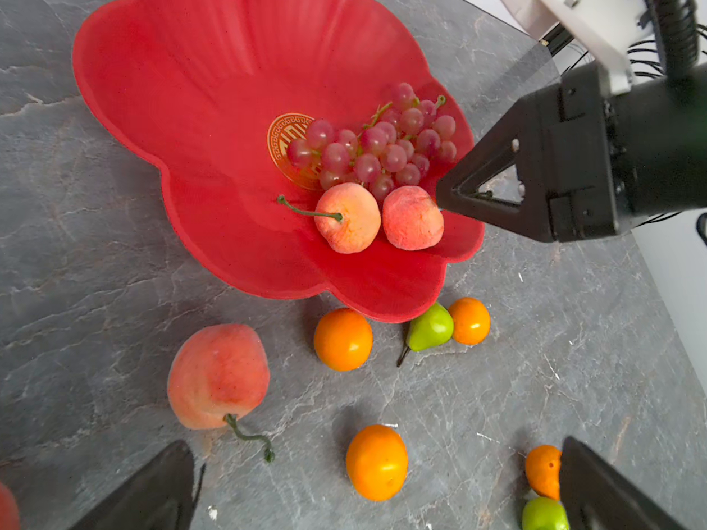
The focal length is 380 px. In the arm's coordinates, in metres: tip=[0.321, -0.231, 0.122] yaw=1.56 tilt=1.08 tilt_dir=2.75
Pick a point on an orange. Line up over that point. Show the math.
Orange: pixel (376, 459)
Spot straight below the gripper: (234, 460)
Offset right in the picture ≈ 0.062 m
Offset up in the picture ≈ 0.000 m
Picture right, in the arm's axes = (cos(yaw), sin(yaw)) = (cos(1.56), sin(1.56)) = (0.011, 1.000)
Picture up, in the arm's axes = (-sin(yaw), cos(yaw)) = (-1.000, 0.011)
Move = offset right × picture right + offset up × picture up = 0.062 × (0.011, 1.000) + 0.000 × (-1.000, 0.011) = (0.001, 0.062) m
Goal = tip + move = (0.321, -0.231) + (0.001, 0.062) = (0.322, -0.169) m
Length of the move = √(0.001² + 0.062²) = 0.062 m
Lined up before moving (within 0.02 m)? 0.062 ≥ 0.02, so no
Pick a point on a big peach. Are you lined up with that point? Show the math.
Big peach: pixel (219, 375)
Spot straight below the gripper: (234, 460)
Offset right in the picture ≈ -0.022 m
Offset up in the picture ≈ 0.029 m
Picture right, in the arm's axes = (cos(yaw), sin(yaw)) = (cos(1.56), sin(1.56)) = (0.011, 1.000)
Picture up, in the arm's axes = (-sin(yaw), cos(yaw)) = (-1.000, 0.011)
Move = offset right × picture right + offset up × picture up = -0.022 × (0.011, 1.000) + 0.029 × (-1.000, 0.011) = (-0.029, -0.022) m
Goal = tip + move = (0.321, -0.231) + (-0.029, -0.022) = (0.292, -0.253) m
Length of the move = √((-0.029)² + (-0.022)²) = 0.036 m
Lined up (within 0.02 m)? 0.036 ≥ 0.02, so no
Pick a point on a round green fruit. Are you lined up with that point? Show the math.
Round green fruit: pixel (544, 522)
Spot straight below the gripper: (234, 460)
Offset right in the picture ≈ 0.196 m
Offset up in the picture ≈ -0.036 m
Picture right, in the arm's axes = (cos(yaw), sin(yaw)) = (cos(1.56), sin(1.56)) = (0.011, 1.000)
Picture up, in the arm's axes = (-sin(yaw), cos(yaw)) = (-1.000, 0.011)
Move = offset right × picture right + offset up × picture up = 0.196 × (0.011, 1.000) + (-0.036) × (-1.000, 0.011) = (0.038, 0.196) m
Goal = tip + move = (0.321, -0.231) + (0.038, 0.196) = (0.359, -0.035) m
Length of the move = √(0.038² + 0.196²) = 0.200 m
Lined up (within 0.02 m)? 0.200 ≥ 0.02, so no
